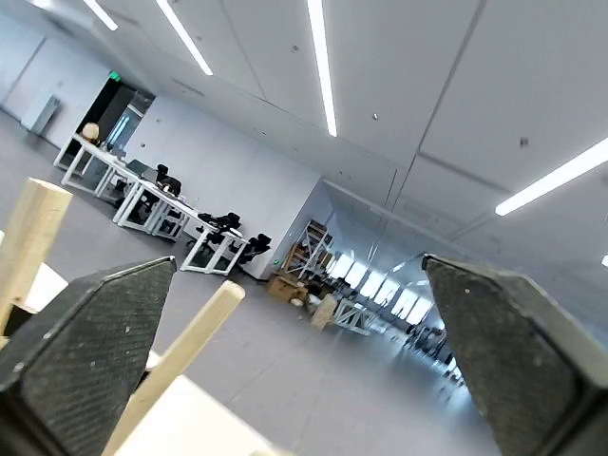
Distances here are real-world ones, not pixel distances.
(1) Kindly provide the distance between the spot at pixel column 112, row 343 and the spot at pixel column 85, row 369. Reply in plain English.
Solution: 0.009 m or so.
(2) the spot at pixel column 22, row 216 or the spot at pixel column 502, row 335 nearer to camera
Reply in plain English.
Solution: It's the spot at pixel column 502, row 335.
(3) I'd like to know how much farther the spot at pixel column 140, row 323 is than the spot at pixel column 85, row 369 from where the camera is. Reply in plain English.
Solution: 0.021 m farther.
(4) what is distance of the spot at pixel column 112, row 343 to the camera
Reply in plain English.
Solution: The spot at pixel column 112, row 343 sits about 0.069 m away.
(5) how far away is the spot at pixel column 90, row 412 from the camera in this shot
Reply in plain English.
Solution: It's about 0.063 m away.
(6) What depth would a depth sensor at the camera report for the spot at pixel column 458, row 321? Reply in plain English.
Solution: About 0.078 m from the camera.
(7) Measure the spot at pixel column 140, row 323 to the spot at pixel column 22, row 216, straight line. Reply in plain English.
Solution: It's about 0.217 m.
